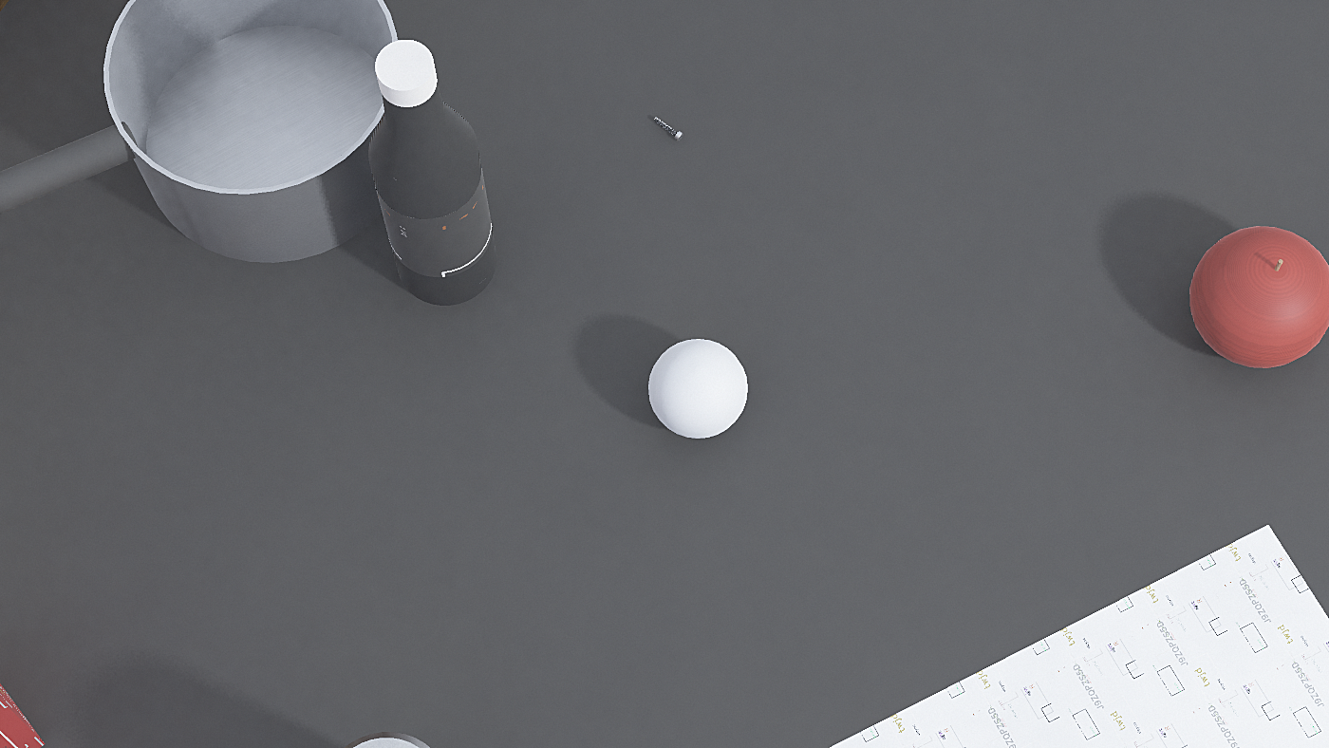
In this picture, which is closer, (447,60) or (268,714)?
(268,714)

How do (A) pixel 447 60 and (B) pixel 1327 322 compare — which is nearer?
(B) pixel 1327 322

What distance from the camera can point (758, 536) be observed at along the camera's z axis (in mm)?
1383

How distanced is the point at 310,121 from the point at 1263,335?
1.908 feet

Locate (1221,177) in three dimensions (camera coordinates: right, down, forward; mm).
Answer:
(337, -119, 1468)

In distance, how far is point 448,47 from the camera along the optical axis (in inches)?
59.43

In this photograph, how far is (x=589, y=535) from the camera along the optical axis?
138.4cm

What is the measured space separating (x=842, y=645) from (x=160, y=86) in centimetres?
54.1

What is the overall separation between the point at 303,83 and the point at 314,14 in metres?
0.043

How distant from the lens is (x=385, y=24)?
1422 millimetres

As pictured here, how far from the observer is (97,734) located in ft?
4.405

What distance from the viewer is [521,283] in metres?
1.446

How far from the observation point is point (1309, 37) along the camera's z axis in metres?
1.505

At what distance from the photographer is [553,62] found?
1.505 metres

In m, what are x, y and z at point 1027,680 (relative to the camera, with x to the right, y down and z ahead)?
(0.202, 0.170, 1.348)

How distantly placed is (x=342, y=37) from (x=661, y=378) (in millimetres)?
321

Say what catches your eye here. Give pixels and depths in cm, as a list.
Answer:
- ball (698, 388): 136.0 cm
